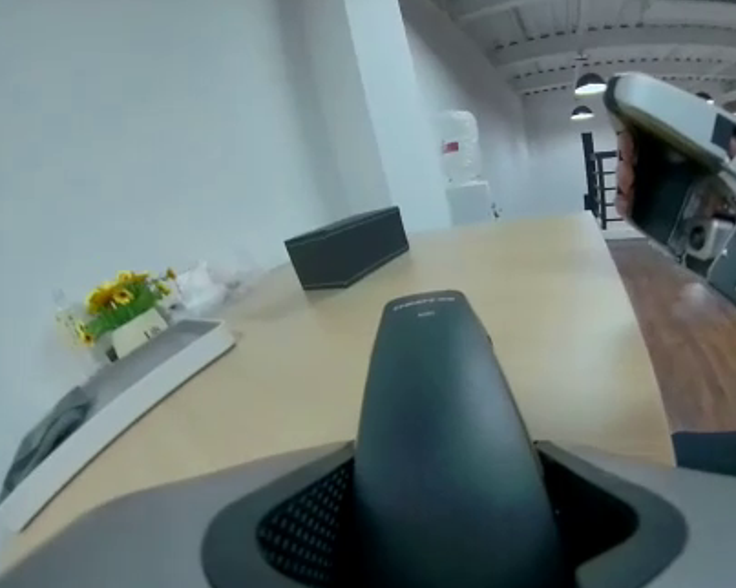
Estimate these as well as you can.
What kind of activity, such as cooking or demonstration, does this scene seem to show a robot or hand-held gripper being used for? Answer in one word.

Demonstration

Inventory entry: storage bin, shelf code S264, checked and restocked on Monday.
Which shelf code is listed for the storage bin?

The storage bin's shelf code is S264.

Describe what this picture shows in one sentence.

A tilted wide-angle view shows a pale wooden table with a dark box, a white-edged tray and a pot of yellow flowers, with a device held up at the right and a water dispenser in the background.

Hey, which is nearer the camera, the spot at (435, 455) or the point at (528, 406)? Reply in plain English.

Going with the spot at (435, 455).

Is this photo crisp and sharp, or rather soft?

It is rather soft, with fine details looking smeared.

I need the actual distance from the point at (528, 406) to the point at (283, 534), not the on-screen one. Answer in centimeters. Round it. Reply in plain English.

Roughly 13 centimetres in a straight line.

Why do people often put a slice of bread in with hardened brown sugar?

The bread's moisture helps soften the sugar.

